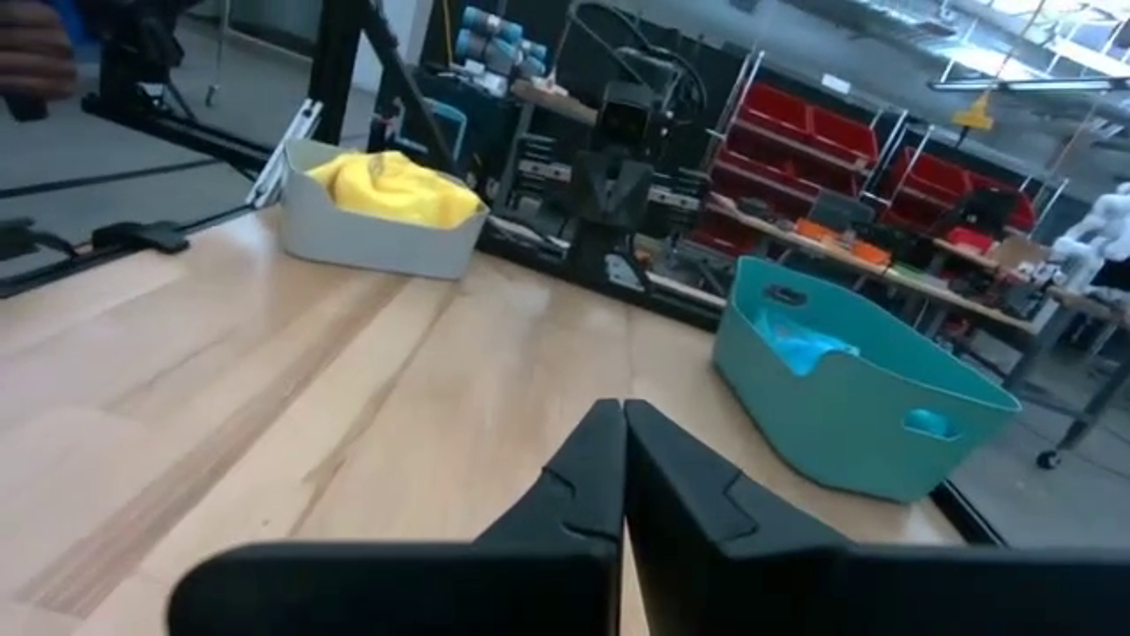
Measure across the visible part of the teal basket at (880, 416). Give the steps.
Real span ~ 24.5 cm
Edges: (724, 313), (956, 466)
Span in pixels = sqrt((956 - 724)**2 + (466 - 313)**2) = 278 px
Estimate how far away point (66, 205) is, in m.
2.07
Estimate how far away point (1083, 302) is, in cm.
290.9
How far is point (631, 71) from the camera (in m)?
0.54
